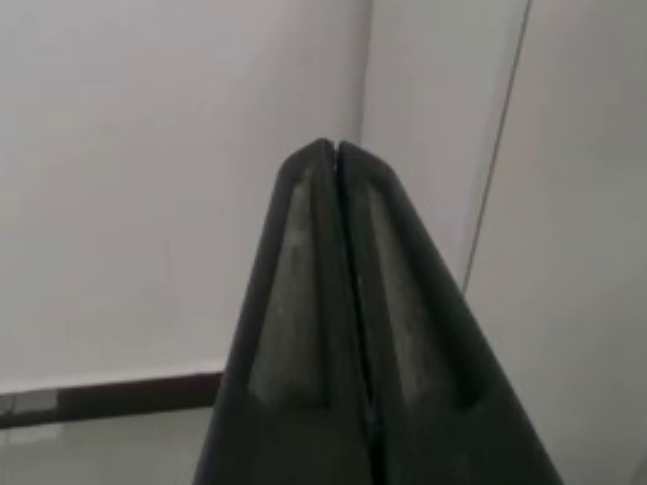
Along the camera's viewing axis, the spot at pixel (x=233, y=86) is 75.5 cm out.
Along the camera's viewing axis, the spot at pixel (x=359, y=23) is 74.1 cm out.
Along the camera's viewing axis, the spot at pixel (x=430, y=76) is 60.4 cm out.
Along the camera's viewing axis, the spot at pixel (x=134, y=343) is 97.0 cm out.
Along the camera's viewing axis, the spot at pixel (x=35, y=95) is 71.5 cm out.
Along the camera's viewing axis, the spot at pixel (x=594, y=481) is 86.7 cm out.
